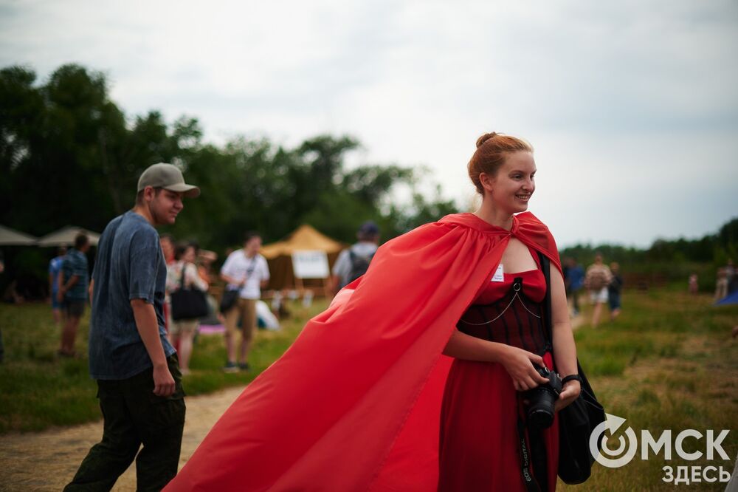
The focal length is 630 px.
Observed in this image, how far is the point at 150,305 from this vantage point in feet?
11.9

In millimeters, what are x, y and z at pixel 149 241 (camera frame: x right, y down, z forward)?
(-1288, -24, 3680)

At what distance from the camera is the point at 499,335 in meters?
2.91

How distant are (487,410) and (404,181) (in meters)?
62.3

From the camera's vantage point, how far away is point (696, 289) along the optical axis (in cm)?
3525

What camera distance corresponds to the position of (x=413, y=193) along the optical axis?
6269 centimetres

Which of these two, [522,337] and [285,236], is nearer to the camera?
[522,337]

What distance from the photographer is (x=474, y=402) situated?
9.69 ft

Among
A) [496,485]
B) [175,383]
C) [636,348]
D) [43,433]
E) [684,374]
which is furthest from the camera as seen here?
[636,348]

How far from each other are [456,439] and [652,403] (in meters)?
5.35

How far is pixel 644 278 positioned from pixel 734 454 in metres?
43.6

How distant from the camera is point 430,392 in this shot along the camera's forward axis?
3.65 metres

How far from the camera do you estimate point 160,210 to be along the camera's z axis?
393cm

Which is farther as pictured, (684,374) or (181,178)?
(684,374)

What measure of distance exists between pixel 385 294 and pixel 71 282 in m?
10.0

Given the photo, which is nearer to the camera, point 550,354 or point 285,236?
point 550,354

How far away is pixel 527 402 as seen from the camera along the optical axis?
275 cm

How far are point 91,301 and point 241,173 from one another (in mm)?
56595

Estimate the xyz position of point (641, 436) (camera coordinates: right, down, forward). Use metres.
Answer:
(2.63, 1.84, 6.05)

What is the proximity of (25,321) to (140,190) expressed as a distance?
52.7ft

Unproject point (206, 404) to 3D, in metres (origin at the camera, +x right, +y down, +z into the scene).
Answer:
(-2.08, 2.02, 8.02)

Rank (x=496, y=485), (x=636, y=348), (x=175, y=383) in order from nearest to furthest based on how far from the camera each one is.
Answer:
(x=496, y=485) → (x=175, y=383) → (x=636, y=348)

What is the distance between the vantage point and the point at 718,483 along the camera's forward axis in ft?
16.3
